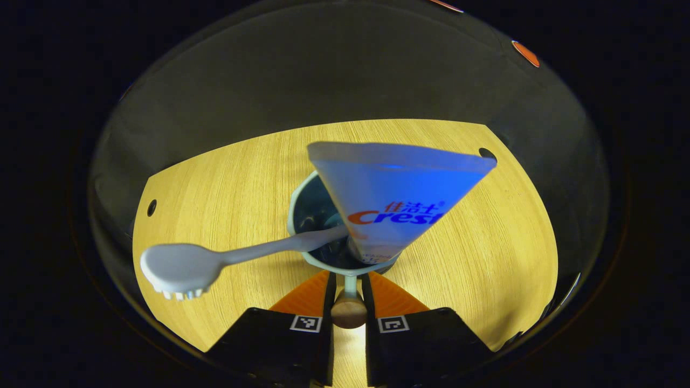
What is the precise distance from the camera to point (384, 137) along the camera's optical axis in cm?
33.9

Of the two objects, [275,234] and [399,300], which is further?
[275,234]

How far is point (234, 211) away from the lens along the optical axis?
9.73 inches

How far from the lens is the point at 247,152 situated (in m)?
0.320

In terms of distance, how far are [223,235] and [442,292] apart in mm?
339

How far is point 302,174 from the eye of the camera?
28.7 cm

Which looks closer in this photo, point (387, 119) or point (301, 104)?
point (301, 104)

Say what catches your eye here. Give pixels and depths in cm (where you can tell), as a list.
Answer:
- wooden desktop (227, 177): 28.7 cm
- pale blue cup (302, 202)
- blue toothpaste tube (398, 188)
- pale toothbrush (215, 261)

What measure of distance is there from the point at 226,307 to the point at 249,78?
409mm

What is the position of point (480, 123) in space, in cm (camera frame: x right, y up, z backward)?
(42.7, 26.2, -36.4)

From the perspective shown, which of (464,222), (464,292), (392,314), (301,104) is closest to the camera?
(392,314)

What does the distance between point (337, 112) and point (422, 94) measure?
19.1 cm

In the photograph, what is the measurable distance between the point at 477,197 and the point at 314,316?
1.078 feet

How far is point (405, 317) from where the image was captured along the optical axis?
6.2 cm

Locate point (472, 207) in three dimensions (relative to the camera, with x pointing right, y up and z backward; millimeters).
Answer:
(223, -22, -240)

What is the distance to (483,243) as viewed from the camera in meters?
0.201

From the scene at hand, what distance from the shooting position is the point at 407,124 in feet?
1.190

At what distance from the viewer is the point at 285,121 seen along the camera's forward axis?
31.4cm
